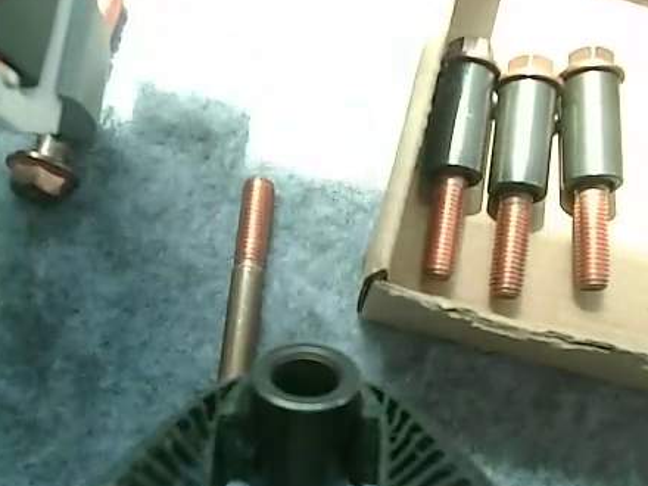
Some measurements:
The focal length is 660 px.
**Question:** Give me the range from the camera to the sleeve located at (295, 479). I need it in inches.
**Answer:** 4.5 in

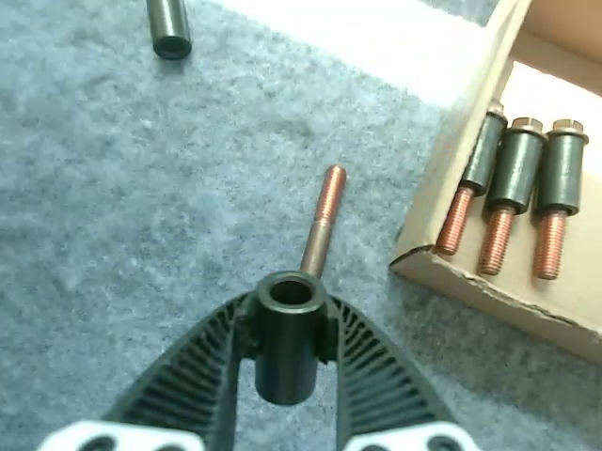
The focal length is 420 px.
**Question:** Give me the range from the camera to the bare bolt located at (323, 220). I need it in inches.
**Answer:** 7.3 in

